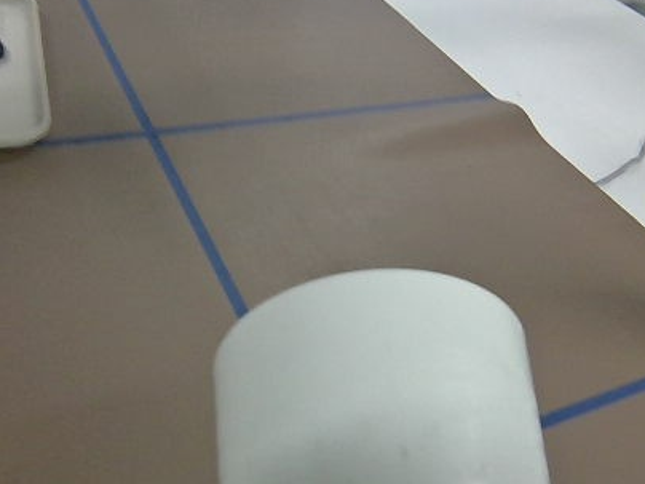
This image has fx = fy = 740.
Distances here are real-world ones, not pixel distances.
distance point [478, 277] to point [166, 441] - 28.5 cm.
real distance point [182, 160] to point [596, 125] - 66.9 cm.
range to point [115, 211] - 59.1 cm.
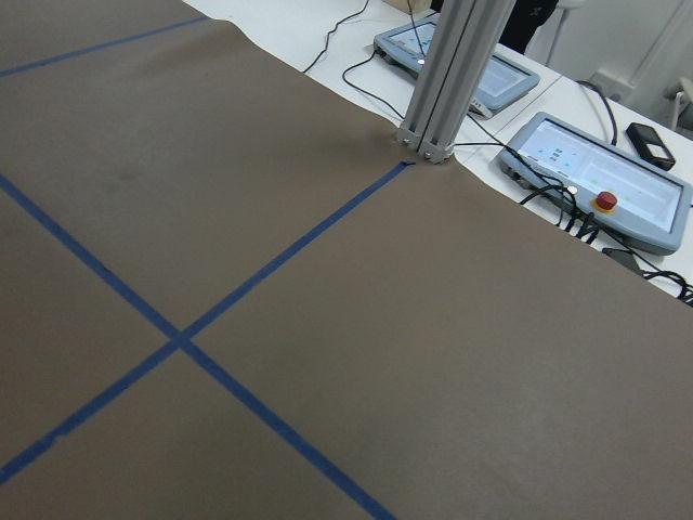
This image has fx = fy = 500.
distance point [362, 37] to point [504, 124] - 36.2 cm.
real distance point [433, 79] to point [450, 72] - 2.2 cm.
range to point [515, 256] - 53.9 cm.
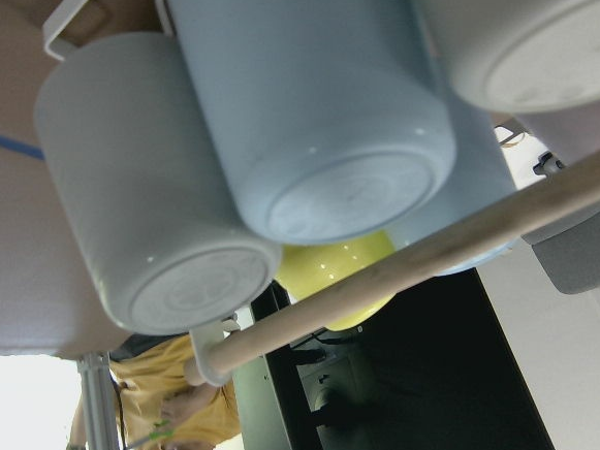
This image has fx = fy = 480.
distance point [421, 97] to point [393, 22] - 1.7 cm.
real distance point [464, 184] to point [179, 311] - 12.4 cm.
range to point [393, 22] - 10.4 cm.
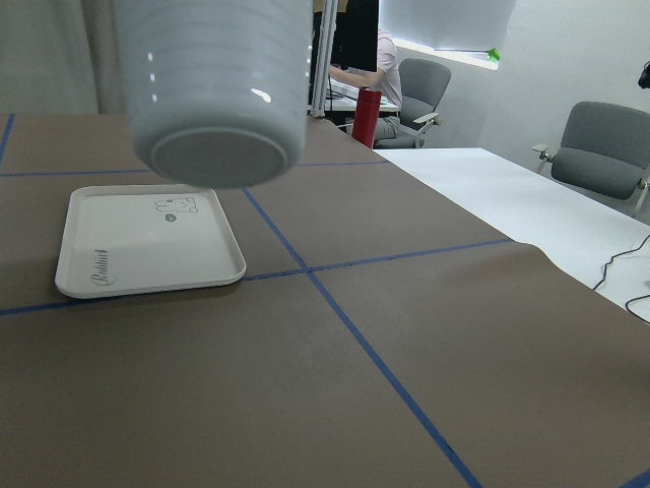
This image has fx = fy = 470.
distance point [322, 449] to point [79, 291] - 32.9 cm.
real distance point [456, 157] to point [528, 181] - 25.7 cm.
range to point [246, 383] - 45.2 cm.
